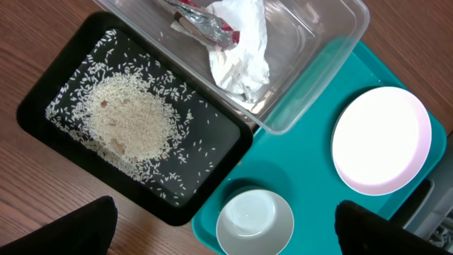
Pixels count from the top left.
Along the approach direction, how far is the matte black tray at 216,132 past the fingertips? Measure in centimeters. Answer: Estimated 25.3 centimeters.
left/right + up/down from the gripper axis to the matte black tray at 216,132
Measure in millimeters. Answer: Move 18 millimeters left and 93 millimeters down.
